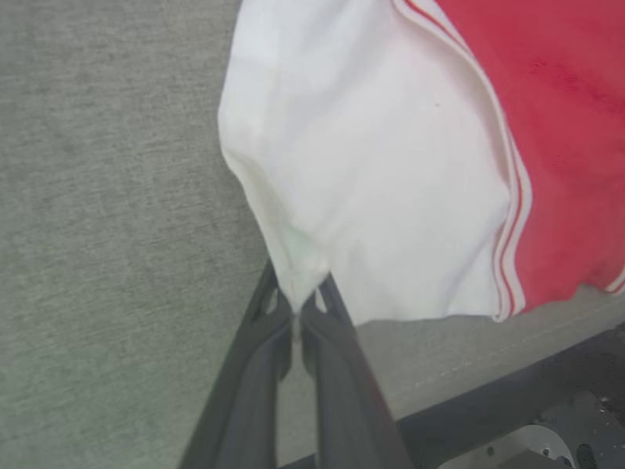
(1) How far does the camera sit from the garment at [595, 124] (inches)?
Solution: approx. 6.7 inches
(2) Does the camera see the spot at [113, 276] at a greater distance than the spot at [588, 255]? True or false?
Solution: false
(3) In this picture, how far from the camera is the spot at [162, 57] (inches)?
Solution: approx. 5.2 inches
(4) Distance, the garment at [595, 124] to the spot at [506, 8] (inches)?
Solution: approx. 2.6 inches
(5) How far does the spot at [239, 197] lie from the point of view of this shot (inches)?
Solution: approx. 5.3 inches
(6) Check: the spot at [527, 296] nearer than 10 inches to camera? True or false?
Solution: true
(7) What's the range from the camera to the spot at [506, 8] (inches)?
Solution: approx. 6.4 inches
